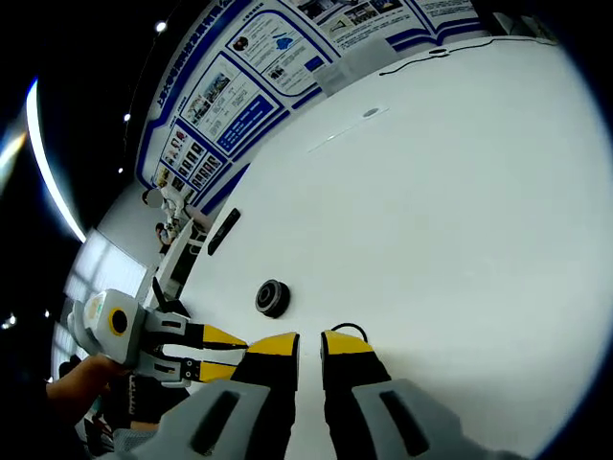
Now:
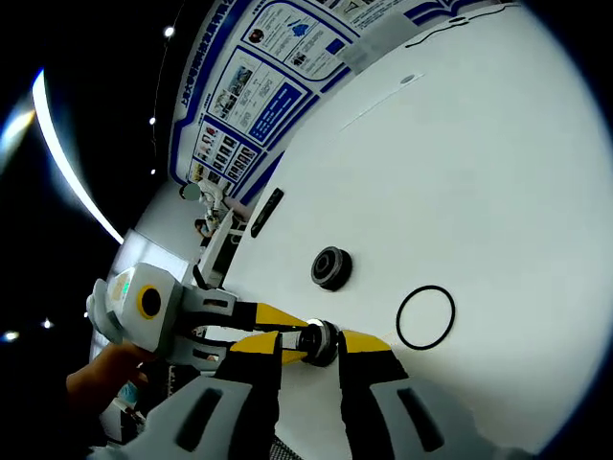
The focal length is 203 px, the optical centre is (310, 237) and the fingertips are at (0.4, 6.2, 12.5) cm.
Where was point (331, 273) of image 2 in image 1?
[271, 303]
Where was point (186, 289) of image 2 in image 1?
[147, 313]
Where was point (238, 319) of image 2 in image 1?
[189, 338]
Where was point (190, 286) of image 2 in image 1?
[150, 309]
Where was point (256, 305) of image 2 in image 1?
[203, 326]
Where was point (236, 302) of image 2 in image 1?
[187, 323]
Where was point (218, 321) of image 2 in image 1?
[174, 340]
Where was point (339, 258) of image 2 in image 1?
[278, 290]
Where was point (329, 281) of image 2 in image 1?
[270, 310]
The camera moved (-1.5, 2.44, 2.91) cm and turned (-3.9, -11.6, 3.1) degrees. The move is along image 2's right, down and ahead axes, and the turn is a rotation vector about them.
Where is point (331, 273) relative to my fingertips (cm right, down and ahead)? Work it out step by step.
Match in image 1: (271, 303)
Lens distortion: too large to triangulate
Depth: about 18.6 cm
Right of the camera = (x - centre x) * depth / focal length = (331 - 310) * 18.6 / 203 = 1.9 cm
Down from the camera = (y - centre y) * depth / focal length = (273 - 237) * 18.6 / 203 = 3.3 cm
From the fingertips = (right, down, depth) - fingertips = (1.9, 3.3, 18.6) - (0.4, 6.2, 12.5) = (1.5, -2.9, 6.1) cm
Is that point where the fingertips would close? no
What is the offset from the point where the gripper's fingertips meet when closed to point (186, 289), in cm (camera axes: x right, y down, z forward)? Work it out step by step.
Match in image 1: (147, 313)
Lens distortion: too large to triangulate
Depth: about 17.4 cm
Right of the camera: about -12.6 cm
Down from the camera: about 5.3 cm
From the fingertips = (right, down, depth) - fingertips = (-12.6, 5.3, 17.4) - (0.4, 6.2, 12.5) = (-13.0, -0.9, 4.9) cm
Is that point where the fingertips would close? no
